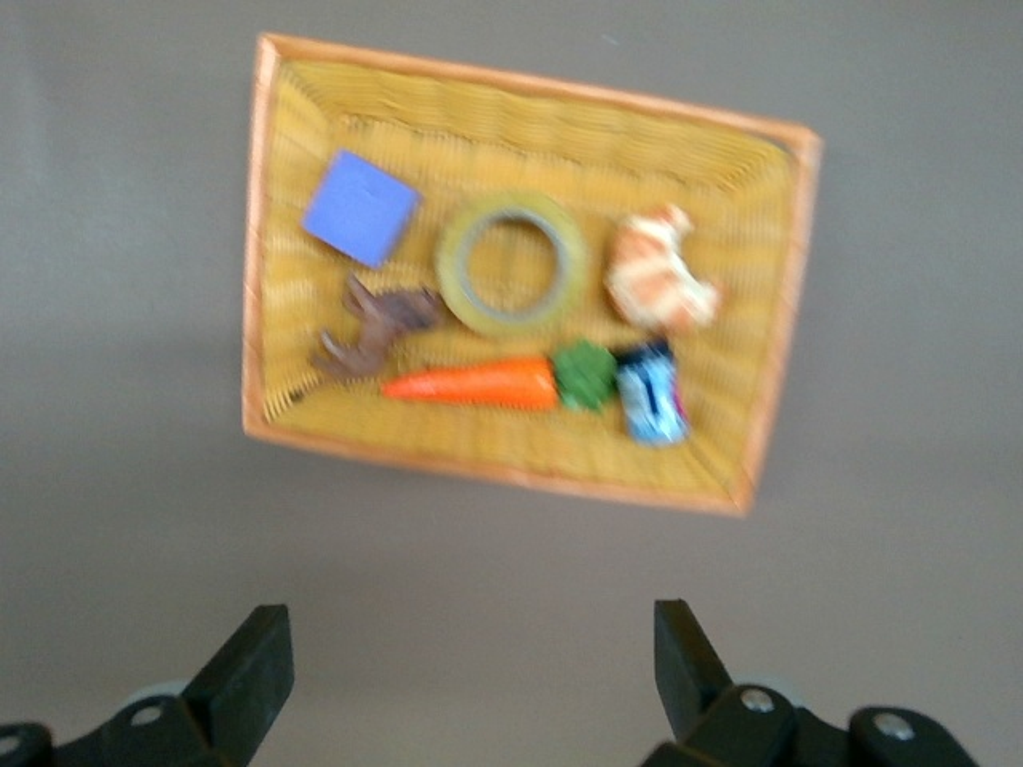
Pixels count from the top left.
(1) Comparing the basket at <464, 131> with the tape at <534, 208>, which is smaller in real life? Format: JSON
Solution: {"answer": "tape"}
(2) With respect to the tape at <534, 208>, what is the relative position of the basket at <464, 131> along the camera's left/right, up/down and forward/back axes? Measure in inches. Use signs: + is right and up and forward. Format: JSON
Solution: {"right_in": -2.1, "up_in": 2.4, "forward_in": 0.4}
